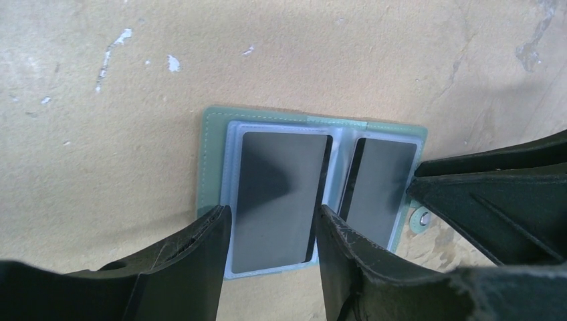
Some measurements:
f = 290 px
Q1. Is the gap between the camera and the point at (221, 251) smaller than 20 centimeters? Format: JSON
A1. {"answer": true}

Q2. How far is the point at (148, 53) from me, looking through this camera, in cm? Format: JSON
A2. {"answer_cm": 12.7}

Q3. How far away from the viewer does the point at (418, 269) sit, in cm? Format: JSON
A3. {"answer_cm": 6.9}

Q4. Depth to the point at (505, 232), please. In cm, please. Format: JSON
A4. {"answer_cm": 16.0}

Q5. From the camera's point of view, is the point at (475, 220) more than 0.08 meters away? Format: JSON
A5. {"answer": true}

